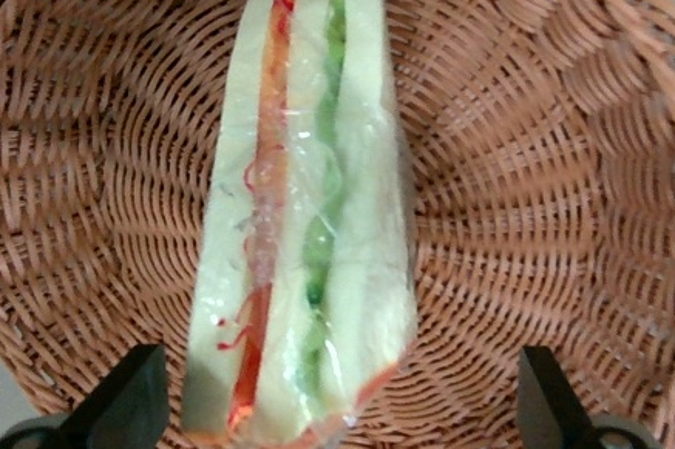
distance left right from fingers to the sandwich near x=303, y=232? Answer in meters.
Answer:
left by 0.011 m
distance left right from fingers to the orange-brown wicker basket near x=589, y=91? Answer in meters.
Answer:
right by 0.083 m
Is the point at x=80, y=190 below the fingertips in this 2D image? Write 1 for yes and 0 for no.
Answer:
0
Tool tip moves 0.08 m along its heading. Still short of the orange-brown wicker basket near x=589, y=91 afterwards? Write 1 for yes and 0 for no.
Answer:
0
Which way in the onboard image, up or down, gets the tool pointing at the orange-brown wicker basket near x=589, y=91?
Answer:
up
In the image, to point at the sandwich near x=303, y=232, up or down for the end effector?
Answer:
up
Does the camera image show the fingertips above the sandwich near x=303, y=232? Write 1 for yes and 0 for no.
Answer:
0
